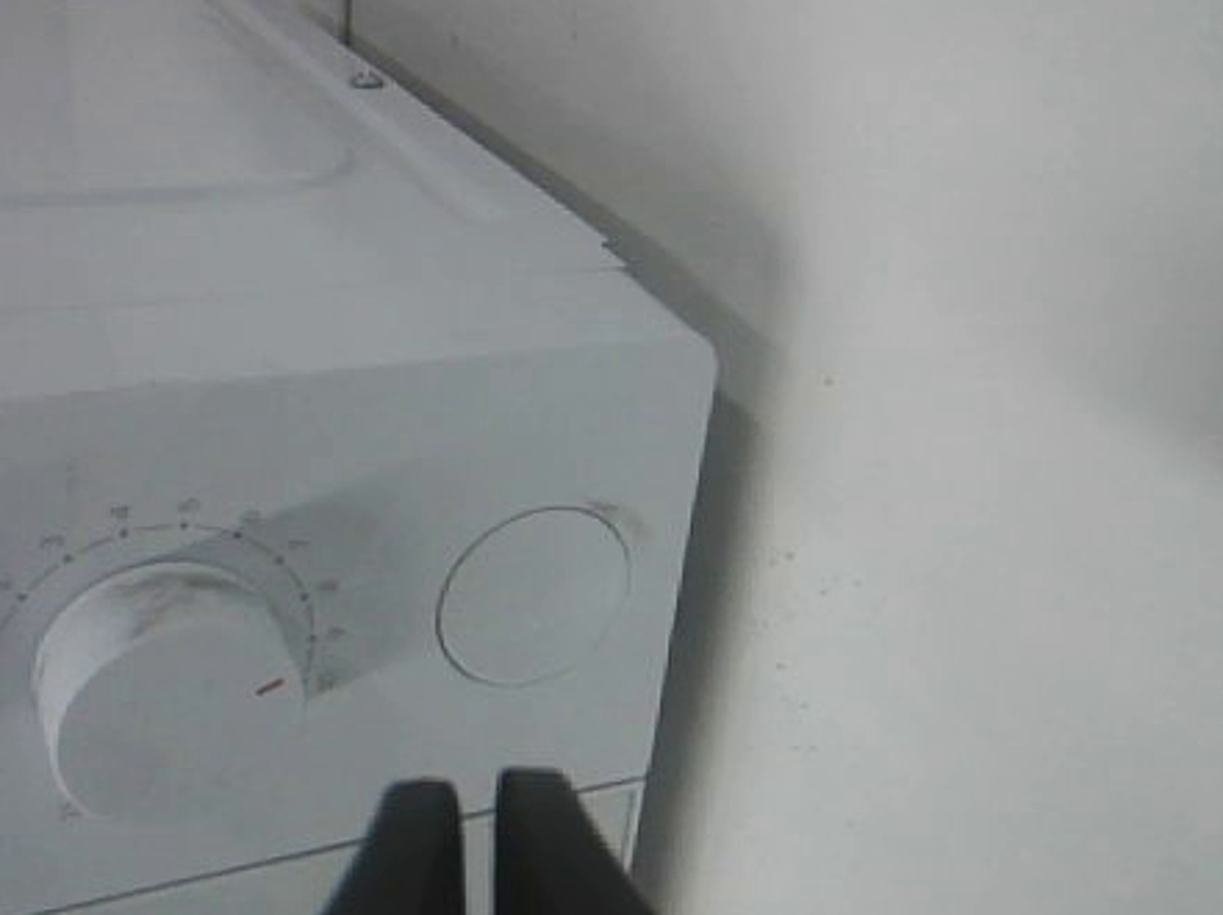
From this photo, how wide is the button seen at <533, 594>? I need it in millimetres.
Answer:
Approximately 34 millimetres.
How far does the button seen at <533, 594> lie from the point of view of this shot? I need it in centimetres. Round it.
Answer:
Roughly 22 centimetres.
